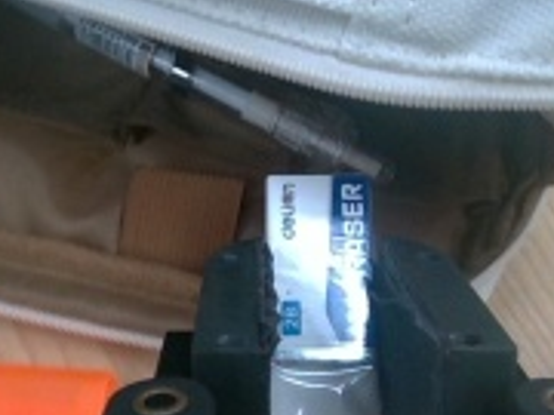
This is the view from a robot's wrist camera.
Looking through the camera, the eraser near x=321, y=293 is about 9 cm away.
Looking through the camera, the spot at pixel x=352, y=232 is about 9 cm away.
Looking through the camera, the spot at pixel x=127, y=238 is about 15 cm away.
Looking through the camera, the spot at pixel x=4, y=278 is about 15 cm away.
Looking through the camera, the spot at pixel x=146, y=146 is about 16 cm away.
